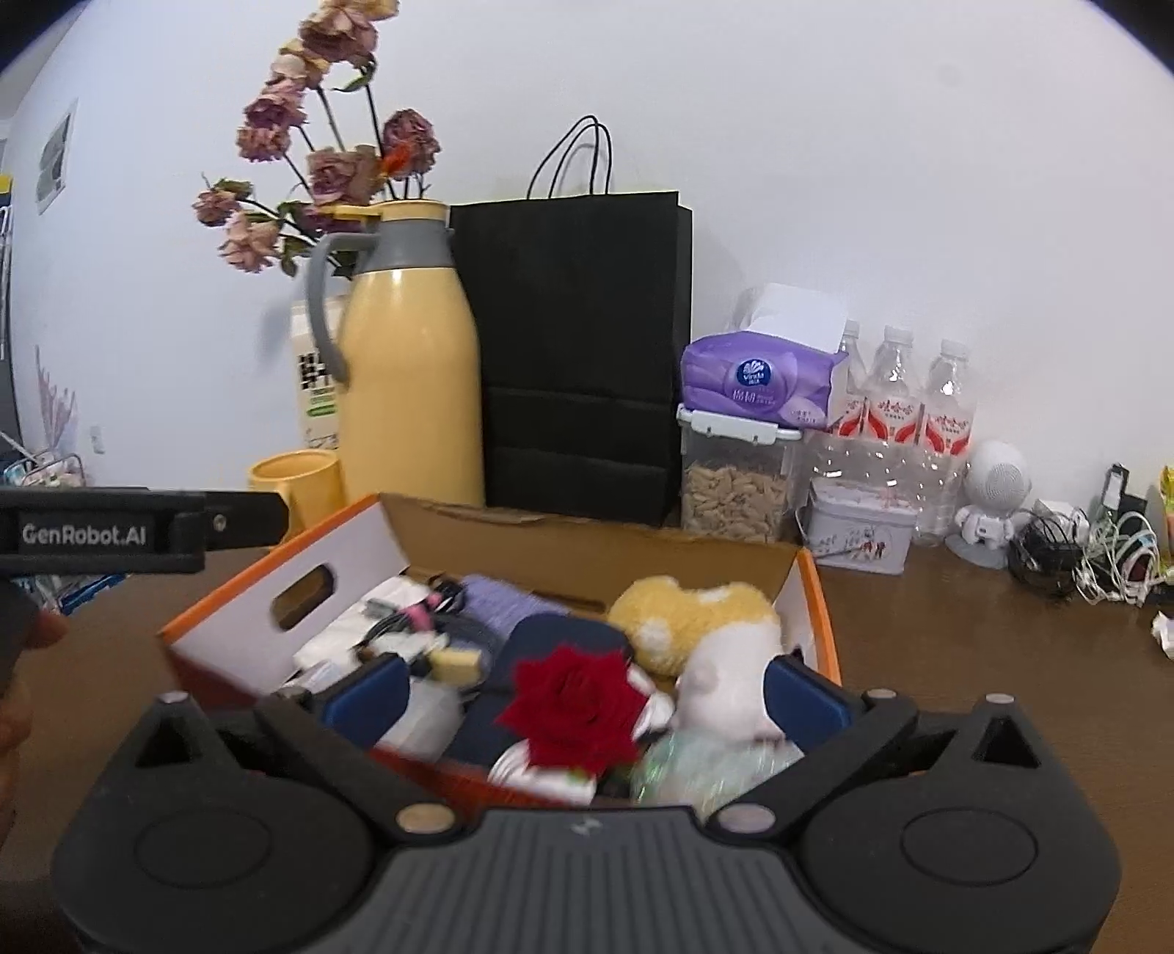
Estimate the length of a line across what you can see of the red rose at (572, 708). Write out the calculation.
True size ≈ 5.0 cm
Endpoints: (513, 700), (638, 717)
Size in the image = √((638 − 513)² + (717 − 700)²) = 126 px
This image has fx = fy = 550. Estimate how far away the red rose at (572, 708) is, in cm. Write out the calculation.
Distance from the camera = focal length × true size ÷ size in the image = 550 × 5.0 ÷ 126 = 21.8 cm
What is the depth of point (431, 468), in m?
0.460
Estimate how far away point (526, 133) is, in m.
0.520
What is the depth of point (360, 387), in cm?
41.8
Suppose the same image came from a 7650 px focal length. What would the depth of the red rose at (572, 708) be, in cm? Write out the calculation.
Distance from the camera = focal length × true size ÷ size in the image = 7650 × 5.0 ÷ 126 = 303.6 cm
